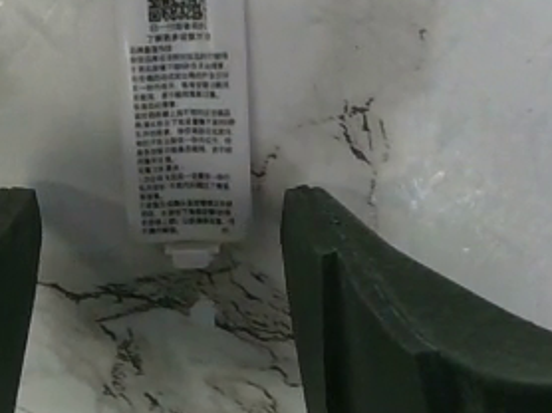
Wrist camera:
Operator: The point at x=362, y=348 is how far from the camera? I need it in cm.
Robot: 9.4 centimetres
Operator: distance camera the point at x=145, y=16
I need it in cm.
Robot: 14.0 centimetres
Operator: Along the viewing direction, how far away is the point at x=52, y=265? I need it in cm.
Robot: 16.2 centimetres
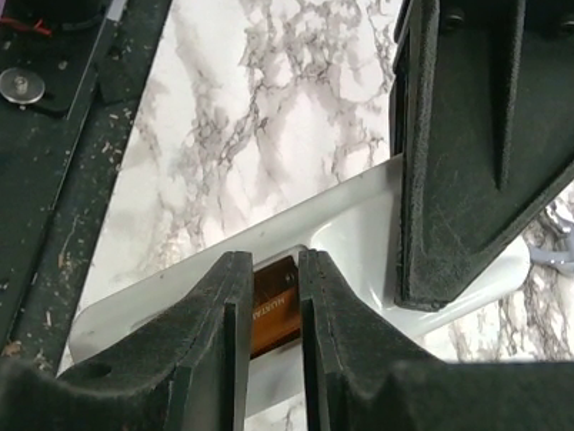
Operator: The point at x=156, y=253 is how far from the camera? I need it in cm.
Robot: 38.4 centimetres
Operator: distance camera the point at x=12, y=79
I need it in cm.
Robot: 38.7 centimetres
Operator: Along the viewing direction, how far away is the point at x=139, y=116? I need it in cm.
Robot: 42.6 centimetres
